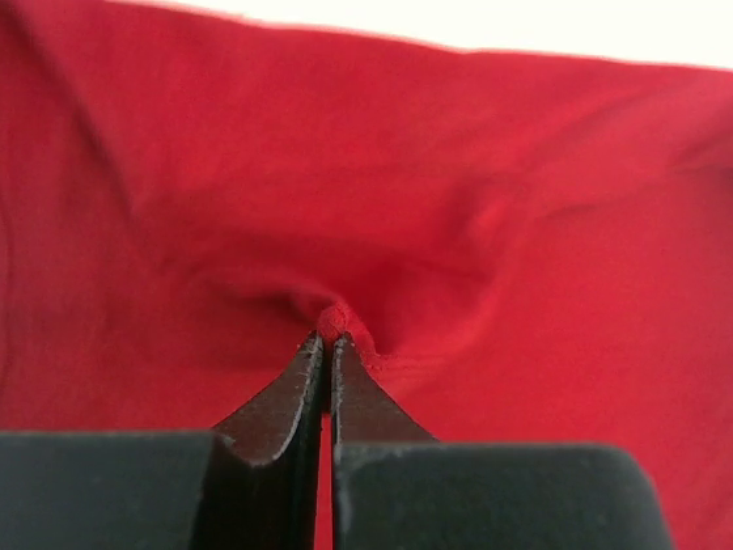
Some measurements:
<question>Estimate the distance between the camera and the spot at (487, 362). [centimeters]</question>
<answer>27.8</answer>
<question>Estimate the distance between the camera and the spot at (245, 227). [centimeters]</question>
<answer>22.0</answer>
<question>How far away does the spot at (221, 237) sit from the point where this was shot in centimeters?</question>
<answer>21.8</answer>
